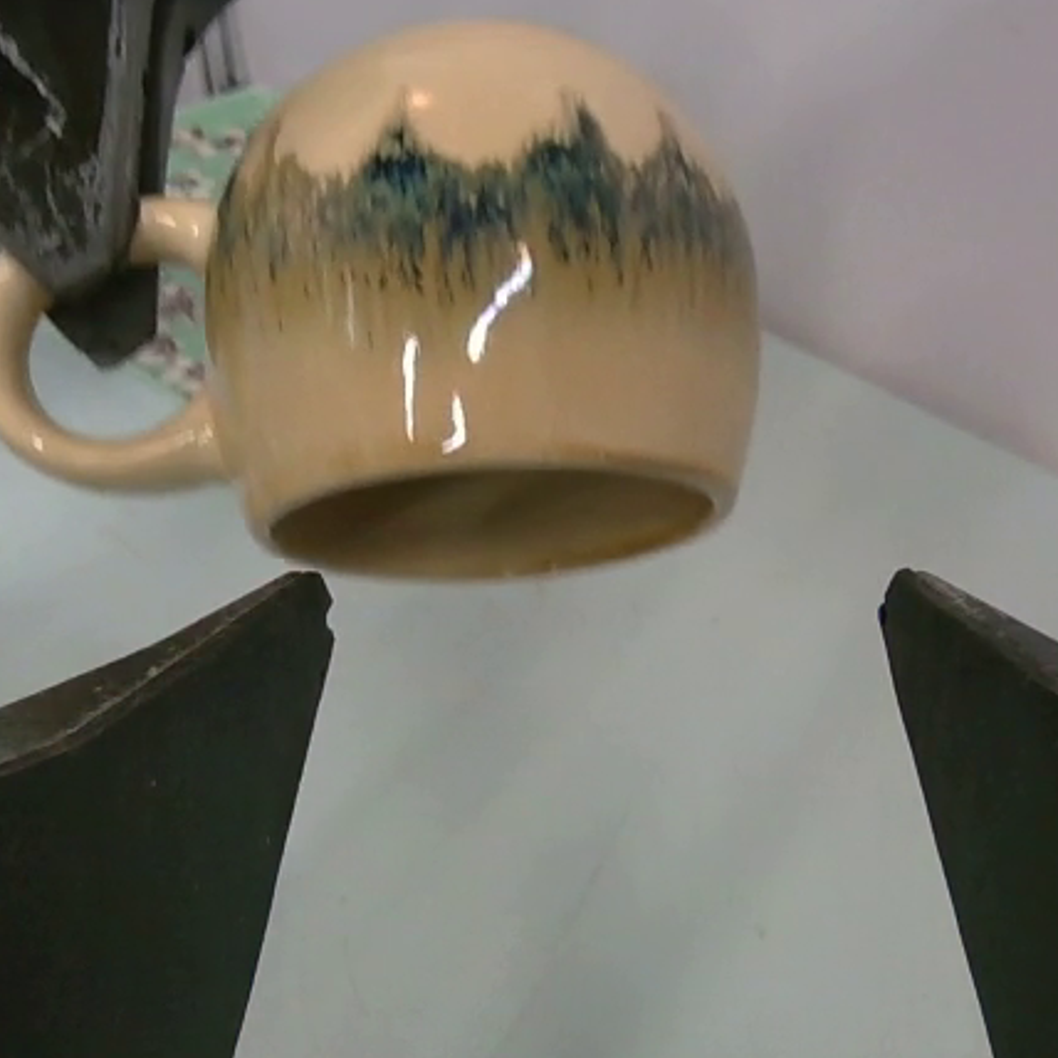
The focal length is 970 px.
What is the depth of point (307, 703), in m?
0.141
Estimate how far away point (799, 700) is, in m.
0.449
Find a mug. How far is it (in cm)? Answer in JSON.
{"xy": [470, 255], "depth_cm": 13.8}
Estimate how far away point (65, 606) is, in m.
0.439
